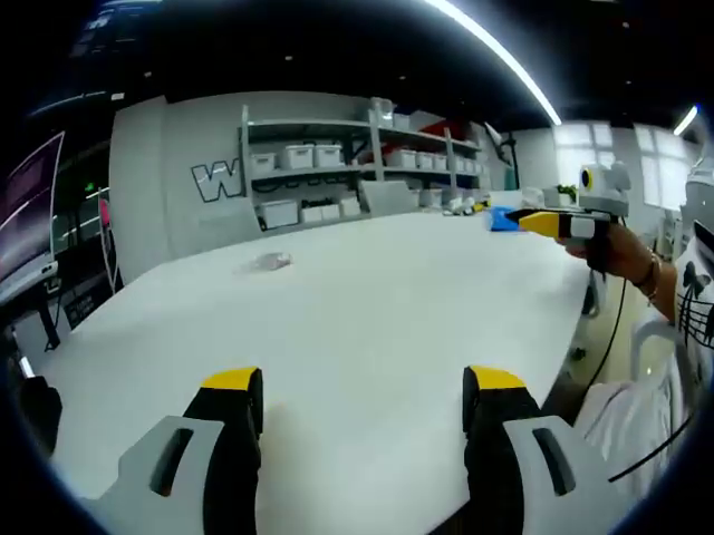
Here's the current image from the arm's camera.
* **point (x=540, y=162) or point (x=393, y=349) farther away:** point (x=540, y=162)
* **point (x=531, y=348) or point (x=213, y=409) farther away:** point (x=531, y=348)
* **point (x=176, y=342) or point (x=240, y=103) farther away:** point (x=240, y=103)
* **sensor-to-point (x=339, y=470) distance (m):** 0.08
